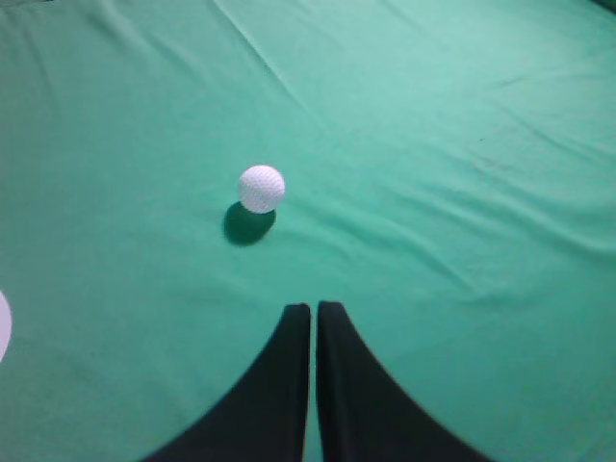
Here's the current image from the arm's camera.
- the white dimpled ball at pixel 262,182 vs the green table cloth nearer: white dimpled ball
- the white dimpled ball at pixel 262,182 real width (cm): 3.6
